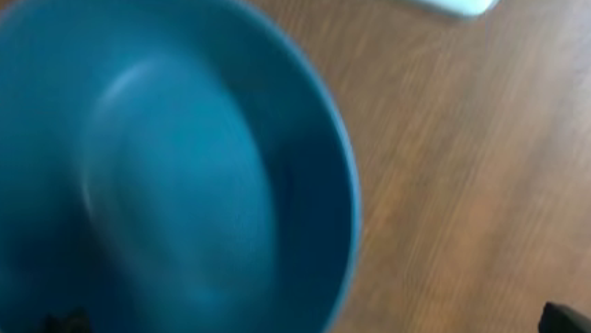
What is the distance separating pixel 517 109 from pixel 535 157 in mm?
23

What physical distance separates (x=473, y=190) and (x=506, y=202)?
0.050 ft

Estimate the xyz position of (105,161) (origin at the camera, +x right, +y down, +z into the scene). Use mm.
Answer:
(-97, -2, 230)

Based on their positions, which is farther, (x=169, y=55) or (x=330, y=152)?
(x=169, y=55)

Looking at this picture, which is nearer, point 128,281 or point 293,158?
point 293,158

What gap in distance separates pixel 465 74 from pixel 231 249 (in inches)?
5.42

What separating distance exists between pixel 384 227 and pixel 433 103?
61 millimetres

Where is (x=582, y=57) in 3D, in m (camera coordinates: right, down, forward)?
(0.120, -0.046, 0.182)

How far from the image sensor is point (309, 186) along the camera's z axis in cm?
20.2

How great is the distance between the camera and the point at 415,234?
0.679 ft

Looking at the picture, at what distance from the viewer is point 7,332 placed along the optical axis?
0.19 metres

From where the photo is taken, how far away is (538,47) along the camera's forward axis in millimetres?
185

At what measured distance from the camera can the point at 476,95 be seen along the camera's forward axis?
0.632ft

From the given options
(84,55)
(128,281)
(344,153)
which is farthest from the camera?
(128,281)

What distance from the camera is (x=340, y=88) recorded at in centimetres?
20.5

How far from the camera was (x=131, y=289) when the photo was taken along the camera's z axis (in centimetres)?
23.1

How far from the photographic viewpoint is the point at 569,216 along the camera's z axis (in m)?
0.19

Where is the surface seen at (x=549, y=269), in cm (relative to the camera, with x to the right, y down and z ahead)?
(11.4, 4.6, 19.7)

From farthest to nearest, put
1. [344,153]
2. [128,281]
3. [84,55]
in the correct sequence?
[128,281] > [84,55] > [344,153]

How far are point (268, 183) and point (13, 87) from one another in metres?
0.12

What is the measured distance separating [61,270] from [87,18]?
11.8 centimetres

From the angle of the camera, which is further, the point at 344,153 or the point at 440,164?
the point at 440,164

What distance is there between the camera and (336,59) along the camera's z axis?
0.20 m
